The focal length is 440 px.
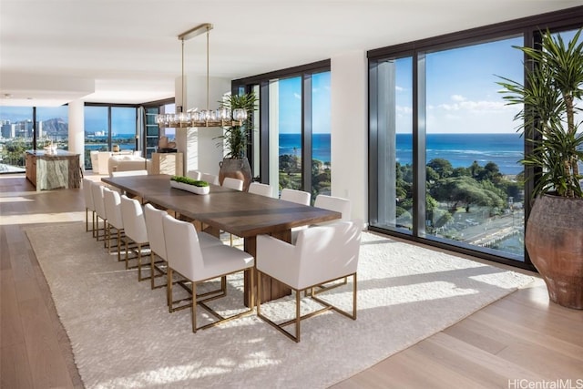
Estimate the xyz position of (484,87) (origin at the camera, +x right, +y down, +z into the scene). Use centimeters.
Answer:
(222, -124, 502)

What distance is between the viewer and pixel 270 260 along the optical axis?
3.12 meters

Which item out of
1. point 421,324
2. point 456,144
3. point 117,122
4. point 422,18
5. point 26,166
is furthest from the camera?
point 117,122

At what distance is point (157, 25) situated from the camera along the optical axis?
15.5ft

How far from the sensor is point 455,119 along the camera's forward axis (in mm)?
5305

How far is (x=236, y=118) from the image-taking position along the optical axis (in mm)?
4934

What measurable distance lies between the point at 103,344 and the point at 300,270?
137 centimetres

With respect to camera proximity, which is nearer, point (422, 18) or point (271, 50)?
point (422, 18)

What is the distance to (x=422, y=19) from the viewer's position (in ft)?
14.7

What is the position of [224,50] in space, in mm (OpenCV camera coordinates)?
(-939, -2020, 6109)

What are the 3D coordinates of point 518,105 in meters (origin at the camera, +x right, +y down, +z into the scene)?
(2.42, -0.95, 4.63)

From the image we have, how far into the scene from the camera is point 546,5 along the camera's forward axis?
13.1ft

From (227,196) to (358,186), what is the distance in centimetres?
234

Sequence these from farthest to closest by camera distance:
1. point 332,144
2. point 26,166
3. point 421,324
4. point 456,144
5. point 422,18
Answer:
point 26,166, point 332,144, point 456,144, point 422,18, point 421,324

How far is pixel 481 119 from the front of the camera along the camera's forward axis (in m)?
5.06

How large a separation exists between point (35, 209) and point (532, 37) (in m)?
8.01

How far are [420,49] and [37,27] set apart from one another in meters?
4.44

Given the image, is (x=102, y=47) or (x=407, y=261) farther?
(x=102, y=47)

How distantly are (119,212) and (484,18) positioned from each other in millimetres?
4227

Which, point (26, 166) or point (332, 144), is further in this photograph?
point (26, 166)

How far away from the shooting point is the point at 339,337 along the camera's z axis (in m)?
2.97

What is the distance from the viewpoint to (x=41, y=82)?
878cm

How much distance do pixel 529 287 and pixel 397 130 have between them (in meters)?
2.74
